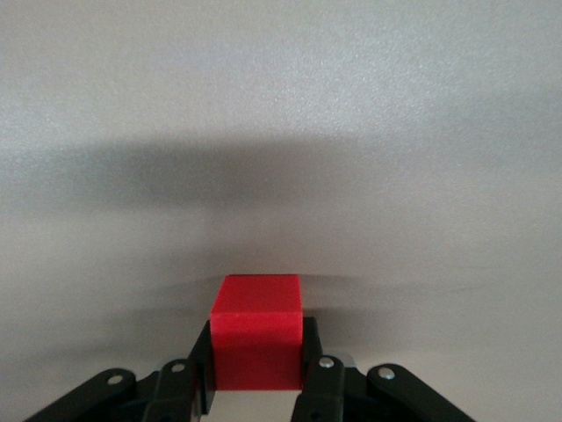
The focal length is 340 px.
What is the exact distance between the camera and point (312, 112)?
0.448ft

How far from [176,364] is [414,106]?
0.132 m

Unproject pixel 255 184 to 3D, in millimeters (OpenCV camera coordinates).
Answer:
(-12, -12, 144)

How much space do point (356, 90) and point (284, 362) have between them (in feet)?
0.357

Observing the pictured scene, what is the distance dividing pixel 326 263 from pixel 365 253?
0.059 ft

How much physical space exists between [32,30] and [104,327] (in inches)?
5.11

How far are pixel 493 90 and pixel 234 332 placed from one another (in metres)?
0.137

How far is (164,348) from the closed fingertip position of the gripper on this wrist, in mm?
47

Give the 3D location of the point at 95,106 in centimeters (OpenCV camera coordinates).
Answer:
(-7.7, -4.3, 13.7)

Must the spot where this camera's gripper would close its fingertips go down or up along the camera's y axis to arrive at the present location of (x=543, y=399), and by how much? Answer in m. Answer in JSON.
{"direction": "down", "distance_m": 0.032}

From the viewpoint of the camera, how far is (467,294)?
0.507 feet

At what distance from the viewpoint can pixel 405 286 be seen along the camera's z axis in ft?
0.505

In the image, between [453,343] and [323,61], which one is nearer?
[323,61]

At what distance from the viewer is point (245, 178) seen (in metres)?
0.144

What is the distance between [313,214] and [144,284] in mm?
84

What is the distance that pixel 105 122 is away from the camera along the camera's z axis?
139mm

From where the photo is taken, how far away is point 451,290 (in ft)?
0.505

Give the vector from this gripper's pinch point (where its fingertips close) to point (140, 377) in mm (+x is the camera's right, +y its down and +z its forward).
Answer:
(-60, 22, 4)

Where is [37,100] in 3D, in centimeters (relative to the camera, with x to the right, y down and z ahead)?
(-10.0, -4.5, 13.7)

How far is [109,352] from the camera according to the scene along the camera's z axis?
0.541 feet

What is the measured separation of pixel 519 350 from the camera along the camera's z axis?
16.1cm

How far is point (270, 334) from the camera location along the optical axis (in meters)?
0.126

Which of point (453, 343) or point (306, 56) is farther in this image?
point (453, 343)

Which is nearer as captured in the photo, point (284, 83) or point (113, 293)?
point (284, 83)

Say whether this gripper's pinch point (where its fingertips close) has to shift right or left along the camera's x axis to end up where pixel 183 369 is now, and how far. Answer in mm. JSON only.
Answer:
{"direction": "left", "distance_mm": 23}
